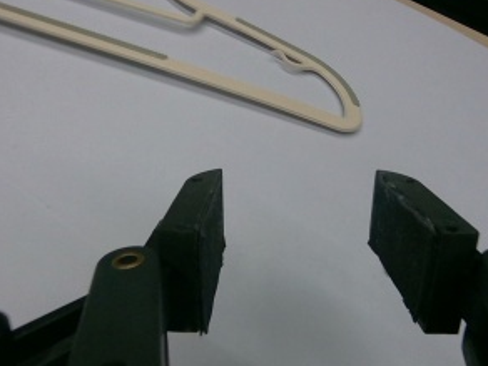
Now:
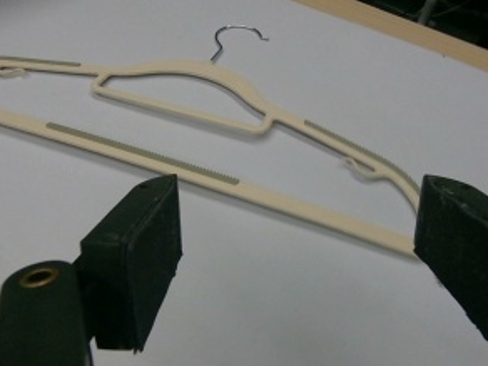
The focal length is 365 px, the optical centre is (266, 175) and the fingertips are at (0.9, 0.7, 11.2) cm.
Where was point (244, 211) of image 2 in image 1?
[172, 84]
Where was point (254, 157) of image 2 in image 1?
[184, 43]
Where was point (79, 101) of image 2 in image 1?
out of view
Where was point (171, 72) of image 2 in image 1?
out of view
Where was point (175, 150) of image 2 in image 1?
[98, 29]
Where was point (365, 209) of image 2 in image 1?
[291, 92]
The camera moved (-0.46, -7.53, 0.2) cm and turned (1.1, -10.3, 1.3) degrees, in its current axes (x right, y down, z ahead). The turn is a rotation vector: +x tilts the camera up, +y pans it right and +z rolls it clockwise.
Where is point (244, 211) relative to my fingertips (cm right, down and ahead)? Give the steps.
Same point in image 1: (172, 84)
Lens distortion: small
With the camera's turn undone = (172, 84) rotated by (-1.1, 10.3, -1.3) degrees = (238, 95)
Disparity in y = 95 - 211 = -116 px
Pixels from centre = 95 - 175 = -80 px
Depth = (focal length * move down - pixels from centre * move ahead) / disparity = (365 * (-7.53) - (-80) * 0.2) / (-116) = (-2748.45 - (-16)) / (-116) = -2732.45 / (-116) = 23.6 cm
Right of the camera = (x - centre x) * depth / focal length = (244 - 266) * 23.6 / 365 = -1.4 cm
Down from the camera = (y - centre y) * depth / focal length = (211 - 175) * 23.6 / 365 = 2.3 cm
Offset = (right, down, depth) - fingertips = (-1.4, 2.3, 23.6) - (0.9, 0.7, 11.2) = (-2.3, 1.6, 12.4) cm
Between the fingers? no
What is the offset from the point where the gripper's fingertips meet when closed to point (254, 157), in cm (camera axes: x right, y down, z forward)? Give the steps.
Same point in image 1: (184, 43)
Lens distortion: small
With the camera's turn undone = (184, 43) rotated by (-1.1, 10.3, -1.3) degrees = (248, 55)
Disparity in y = 55 - 157 = -102 px
Pixels from centre = 55 - 175 = -120 px
Depth = (focal length * move down - pixels from centre * move ahead) / disparity = (365 * (-7.53) - (-120) * 0.2) / (-102) = (-2748.45 - (-24)) / (-102) = -2724.45 / (-102) = 26.7 cm
Right of the camera = (x - centre x) * depth / focal length = (254 - 266) * 26.7 / 365 = -0.9 cm
Down from the camera = (y - centre y) * depth / focal length = (157 - 175) * 26.7 / 365 = -1.3 cm
Offset = (right, down, depth) - fingertips = (-0.9, -1.3, 26.7) - (0.9, 0.7, 11.2) = (-1.8, -2.0, 15.5) cm
Between the fingers? no
